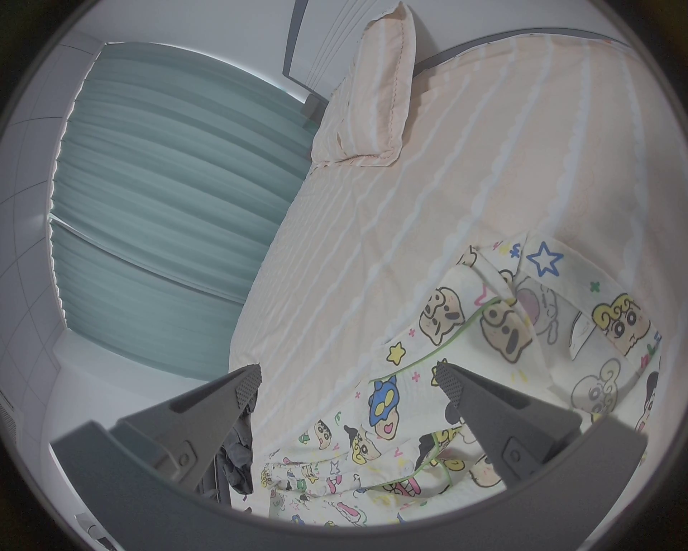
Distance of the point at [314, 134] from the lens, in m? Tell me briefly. Approximately 1.21 m.
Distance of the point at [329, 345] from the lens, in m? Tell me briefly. Approximately 0.29 m.
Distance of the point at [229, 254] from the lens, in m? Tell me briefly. Approximately 1.40 m.
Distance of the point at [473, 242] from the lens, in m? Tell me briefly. Approximately 0.16 m.
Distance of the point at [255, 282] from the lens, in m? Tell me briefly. Approximately 1.20 m.
